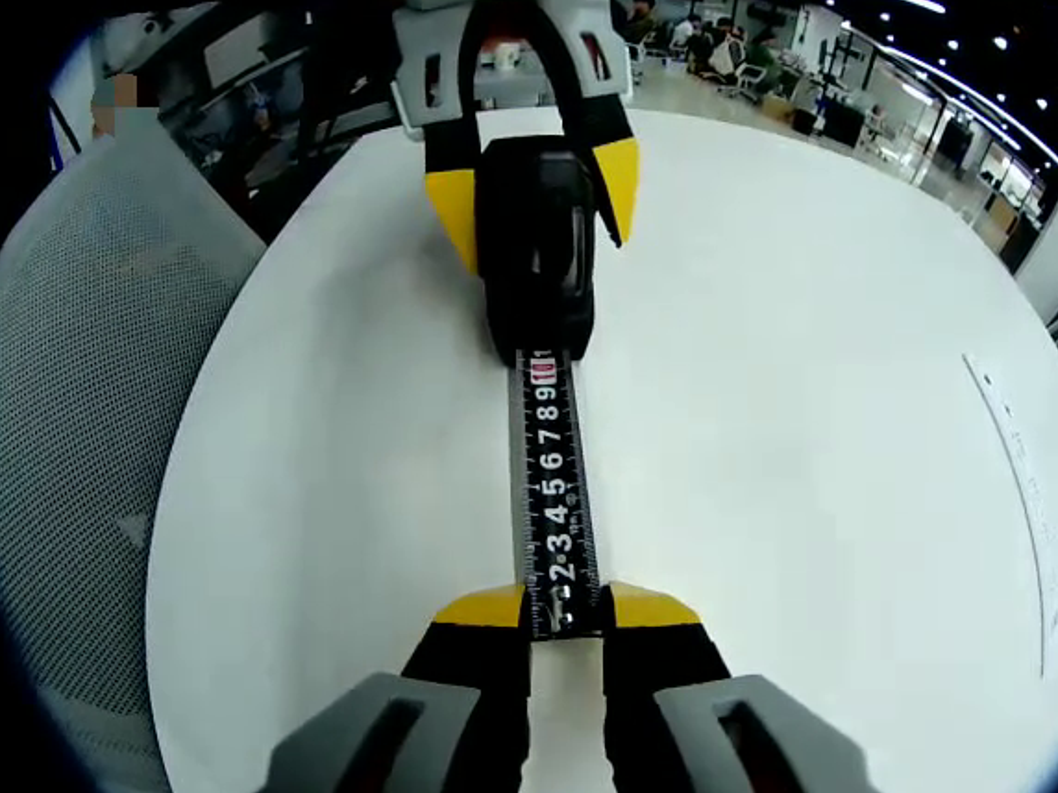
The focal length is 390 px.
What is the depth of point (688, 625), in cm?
8.0
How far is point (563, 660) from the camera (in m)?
0.113
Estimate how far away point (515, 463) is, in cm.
14.9
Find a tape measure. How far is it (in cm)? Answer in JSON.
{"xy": [563, 583], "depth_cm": 11.7}
